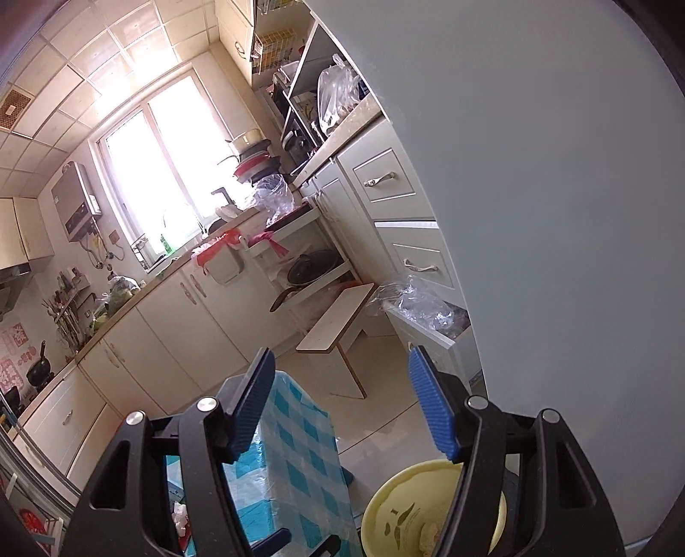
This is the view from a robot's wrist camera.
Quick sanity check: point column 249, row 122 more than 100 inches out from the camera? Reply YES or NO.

NO.

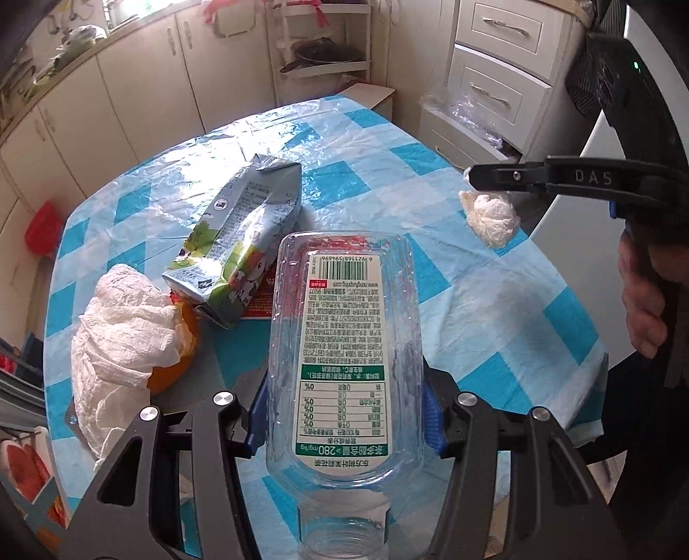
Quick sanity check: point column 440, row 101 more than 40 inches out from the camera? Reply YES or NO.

NO.

